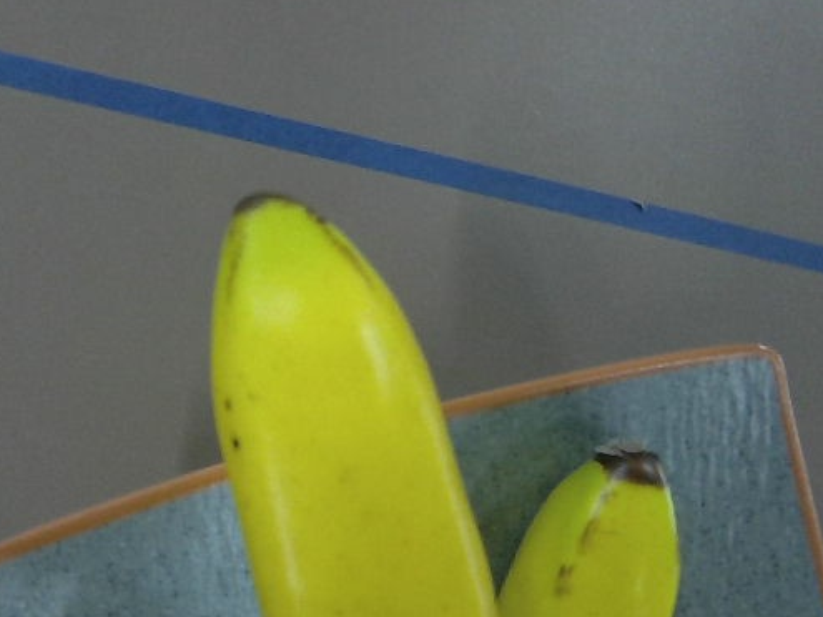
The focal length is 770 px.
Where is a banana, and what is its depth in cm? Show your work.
Position in the image: (376, 594)
Endpoints: (233, 491), (452, 446)
Size in pixels = sqrt((452 - 233)**2 + (491 - 446)**2) = 224 px
True size ~ 3.8 cm
Distance = focal length * true size / size in pixels = 770 * 3.8 / 224 = 13.1 cm
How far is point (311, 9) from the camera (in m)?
0.248
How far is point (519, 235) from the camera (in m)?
0.256
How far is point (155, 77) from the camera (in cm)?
23.6
